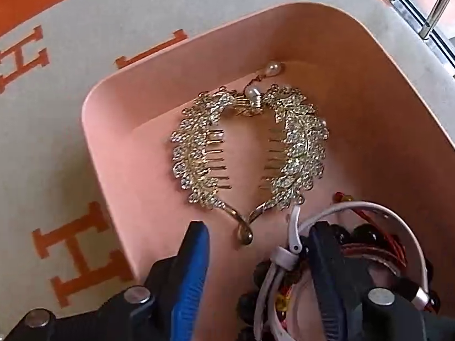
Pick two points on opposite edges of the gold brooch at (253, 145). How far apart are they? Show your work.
True span ≈ 7.2 cm
Opposite edges: (188, 196), (309, 103)
Span in the image = sqrt((309 - 188)^2 + (196 - 103)^2) = 153 px
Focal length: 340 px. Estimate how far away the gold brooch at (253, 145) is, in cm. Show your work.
Depth = focal length * true span / span in the image = 340 * 7.2 / 153 = 16.0 cm
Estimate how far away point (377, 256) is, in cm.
12.9
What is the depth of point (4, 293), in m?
0.138
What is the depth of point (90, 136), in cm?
12.3
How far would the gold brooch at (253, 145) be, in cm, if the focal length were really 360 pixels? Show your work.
Depth = focal length * true span / span in the image = 360 * 7.2 / 153 = 16.9 cm
